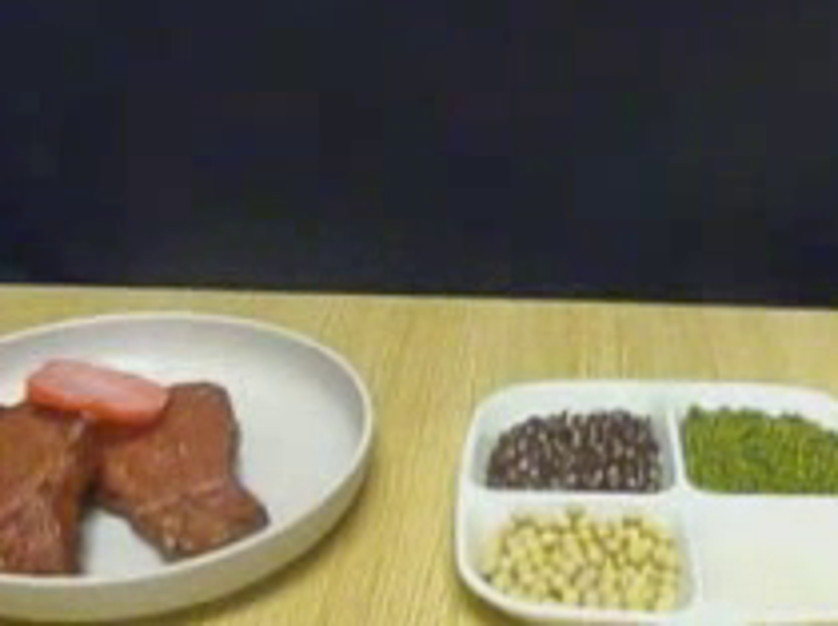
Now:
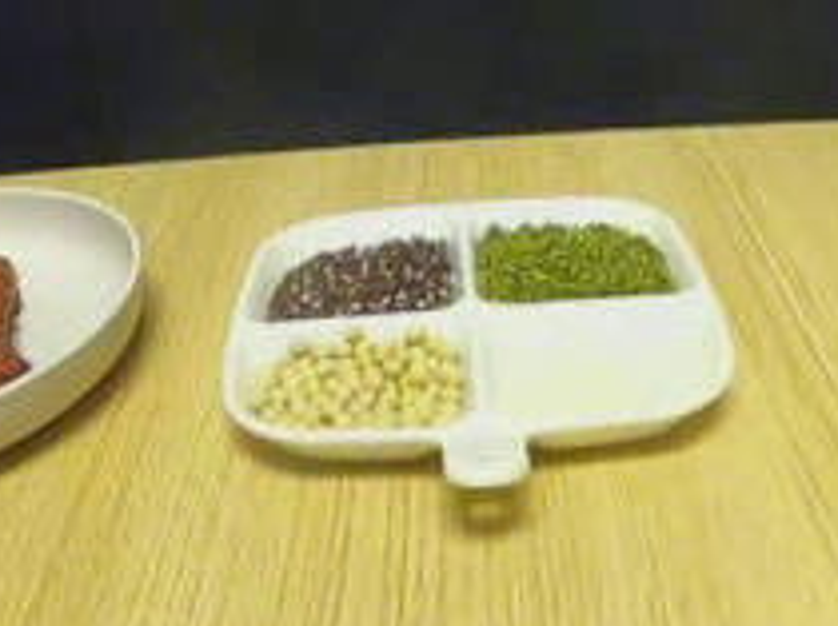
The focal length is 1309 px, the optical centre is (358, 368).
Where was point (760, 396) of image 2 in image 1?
out of view
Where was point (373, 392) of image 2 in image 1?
[596, 569]
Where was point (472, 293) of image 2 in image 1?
[682, 477]
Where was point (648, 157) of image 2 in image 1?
[829, 341]
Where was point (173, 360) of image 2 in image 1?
[395, 514]
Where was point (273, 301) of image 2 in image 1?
[492, 465]
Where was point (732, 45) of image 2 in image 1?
out of view
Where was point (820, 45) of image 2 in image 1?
out of view
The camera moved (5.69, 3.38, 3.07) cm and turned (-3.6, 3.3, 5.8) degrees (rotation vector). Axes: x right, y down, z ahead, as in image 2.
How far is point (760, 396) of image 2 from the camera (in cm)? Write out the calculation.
Match in image 1: out of view, so can't triangulate
Depth ≈ 41.4 cm
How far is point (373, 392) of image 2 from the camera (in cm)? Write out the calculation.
Match in image 1: (596, 569)
Lens distortion: too large to triangulate
Depth ≈ 41.5 cm
